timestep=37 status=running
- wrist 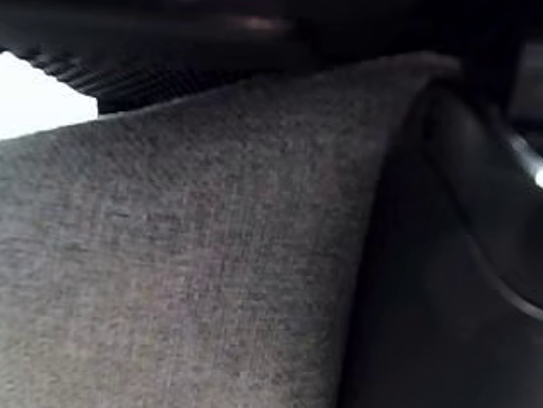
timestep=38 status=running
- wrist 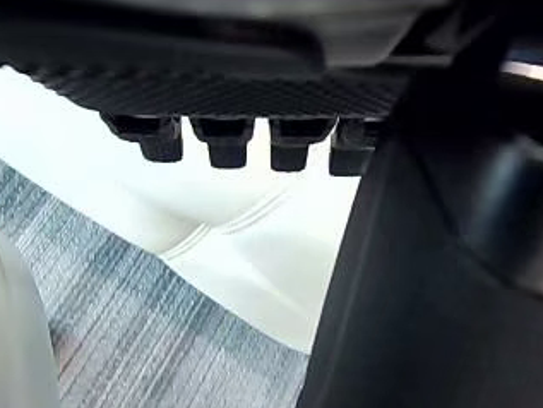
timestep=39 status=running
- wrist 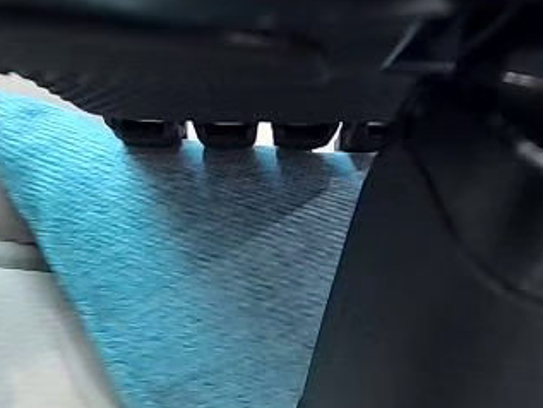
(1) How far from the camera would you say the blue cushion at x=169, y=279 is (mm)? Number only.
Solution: 129
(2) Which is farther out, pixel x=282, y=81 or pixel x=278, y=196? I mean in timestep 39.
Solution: pixel x=278, y=196
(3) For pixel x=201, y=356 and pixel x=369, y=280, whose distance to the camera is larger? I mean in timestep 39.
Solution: pixel x=201, y=356
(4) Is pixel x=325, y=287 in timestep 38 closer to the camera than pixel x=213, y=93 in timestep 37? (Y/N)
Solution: N
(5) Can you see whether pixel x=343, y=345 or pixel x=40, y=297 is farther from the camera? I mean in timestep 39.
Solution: pixel x=40, y=297
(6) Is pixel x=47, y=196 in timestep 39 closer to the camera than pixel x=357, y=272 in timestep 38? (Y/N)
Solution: N
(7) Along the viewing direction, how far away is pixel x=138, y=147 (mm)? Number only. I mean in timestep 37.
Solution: 62
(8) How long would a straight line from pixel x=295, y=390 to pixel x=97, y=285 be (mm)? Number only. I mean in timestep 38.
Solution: 295
